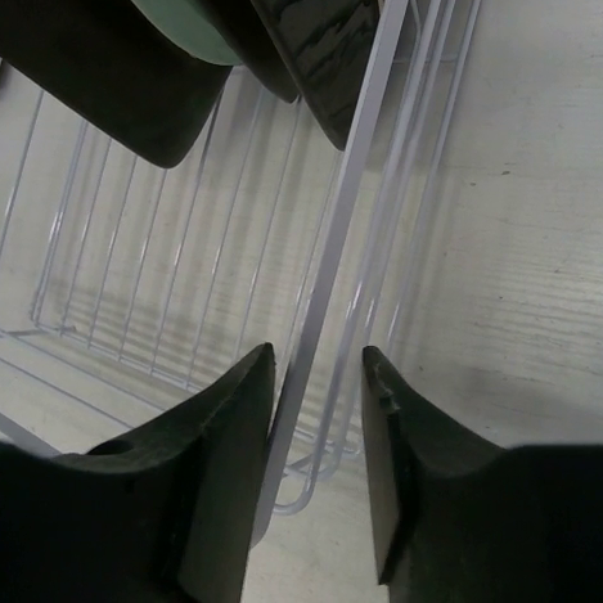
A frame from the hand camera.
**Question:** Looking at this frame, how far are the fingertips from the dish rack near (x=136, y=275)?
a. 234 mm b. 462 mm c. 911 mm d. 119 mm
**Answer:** a. 234 mm

